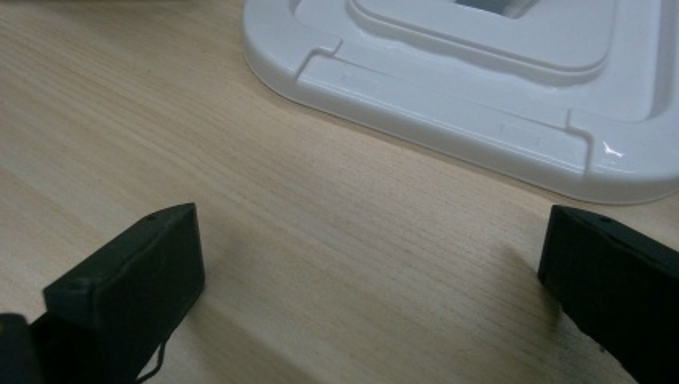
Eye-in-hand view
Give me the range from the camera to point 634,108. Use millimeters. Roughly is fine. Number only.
115
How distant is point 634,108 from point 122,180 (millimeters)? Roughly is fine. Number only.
171
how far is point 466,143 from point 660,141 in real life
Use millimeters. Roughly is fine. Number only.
56
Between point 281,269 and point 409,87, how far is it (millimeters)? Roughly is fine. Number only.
72
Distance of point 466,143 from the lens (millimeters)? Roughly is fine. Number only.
110
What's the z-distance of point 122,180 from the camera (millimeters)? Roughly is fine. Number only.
112
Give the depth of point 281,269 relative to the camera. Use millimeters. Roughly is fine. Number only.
99
